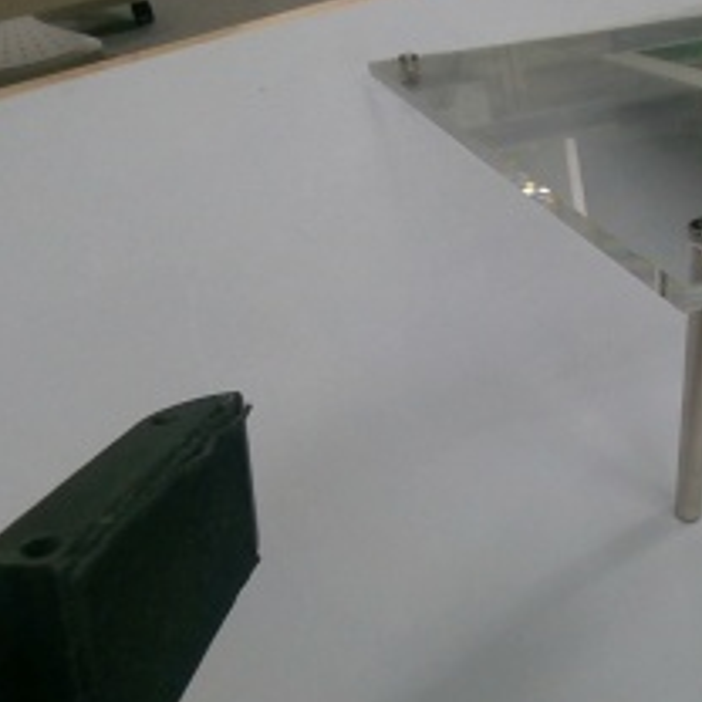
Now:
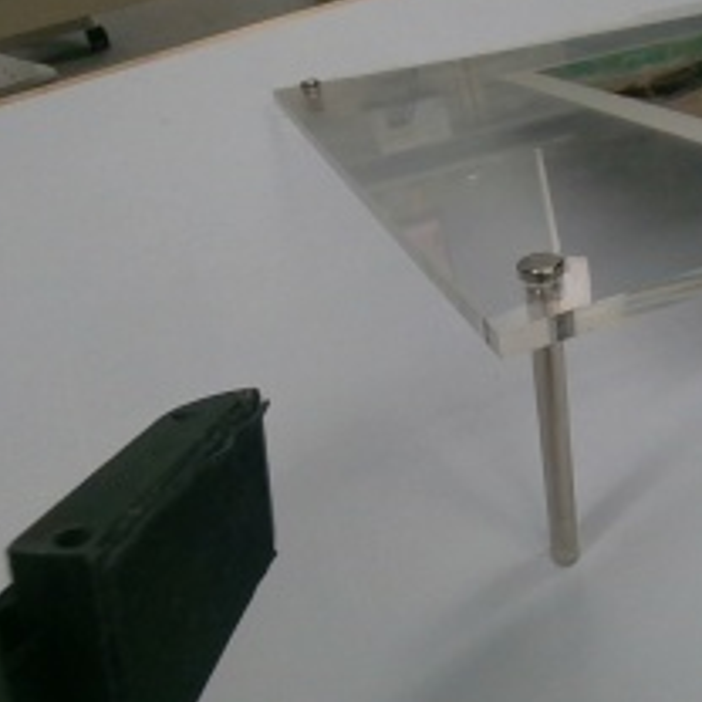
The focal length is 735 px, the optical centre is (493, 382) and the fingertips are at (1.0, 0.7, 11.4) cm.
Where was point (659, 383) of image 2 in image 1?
out of view
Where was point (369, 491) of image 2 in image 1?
[495, 445]
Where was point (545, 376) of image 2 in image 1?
[698, 337]
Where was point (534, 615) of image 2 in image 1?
[653, 571]
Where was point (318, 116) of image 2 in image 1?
[415, 89]
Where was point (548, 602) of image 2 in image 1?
[668, 558]
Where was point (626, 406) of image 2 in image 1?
out of view
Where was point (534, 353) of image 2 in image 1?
[691, 314]
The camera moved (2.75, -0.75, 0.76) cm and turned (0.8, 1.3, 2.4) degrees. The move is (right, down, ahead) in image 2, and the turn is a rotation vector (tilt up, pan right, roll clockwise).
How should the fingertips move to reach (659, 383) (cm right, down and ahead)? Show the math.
In image 1: out of view, so can't triangulate
Depth by eye ≈ 19.7 cm
Right of the camera = (x - centre x) · depth / focal length = (659 - 493) · 19.7 / 735 = 4.4 cm
Down from the camera = (y - centre y) · depth / focal length = (383 - 382) · 19.7 / 735 = 0.0 cm
From the fingertips = (right, down, depth) - fingertips = (4.4, 0.0, 19.7) - (1.0, 0.7, 11.4) = (3.4, -0.7, 8.3) cm
Would the fingertips close on that exact spot? no
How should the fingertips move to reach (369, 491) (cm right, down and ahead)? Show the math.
In image 1: (495, 445)
Lens distortion: small
Corrected for the turn = (495, 445) rotated by (-0.8, -1.3, -2.4) degrees = (481, 456)
Shift in x = 481 - 369 = 112 px
Pixels from centre = 481 - 493 = -12 px
Depth = (focal length · move right - pixels from centre · move ahead) / shift = (735 · 2.75 - (-12) · 0.76) / 112 = (2021.25 - (-9.12)) / 112 = 2030.37 / 112 = 18.1 cm
Right of the camera = (x - centre x) · depth / focal length = (369 - 493) · 18.1 / 735 = -3.1 cm
Down from the camera = (y - centre y) · depth / focal length = (491 - 382) · 18.1 / 735 = 2.7 cm
From the fingertips = (right, down, depth) - fingertips = (-3.1, 2.7, 18.1) - (1.0, 0.7, 11.4) = (-4.1, 2.0, 6.7) cm
Would the fingertips close on that exact spot? no
